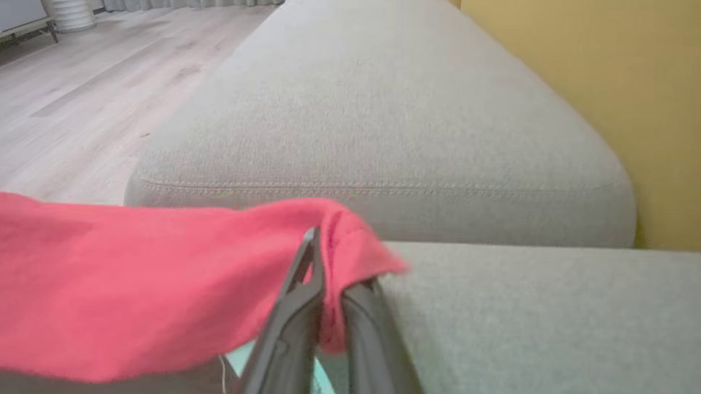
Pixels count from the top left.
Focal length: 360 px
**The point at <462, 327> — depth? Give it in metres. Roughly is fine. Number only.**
0.18

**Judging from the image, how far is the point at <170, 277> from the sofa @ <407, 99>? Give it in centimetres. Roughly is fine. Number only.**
36

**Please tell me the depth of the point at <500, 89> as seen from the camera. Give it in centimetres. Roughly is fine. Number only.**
48

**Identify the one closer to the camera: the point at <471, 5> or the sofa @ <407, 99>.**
sofa @ <407, 99>

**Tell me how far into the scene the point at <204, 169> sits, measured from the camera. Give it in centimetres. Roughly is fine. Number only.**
35

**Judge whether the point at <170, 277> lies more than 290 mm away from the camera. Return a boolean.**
false

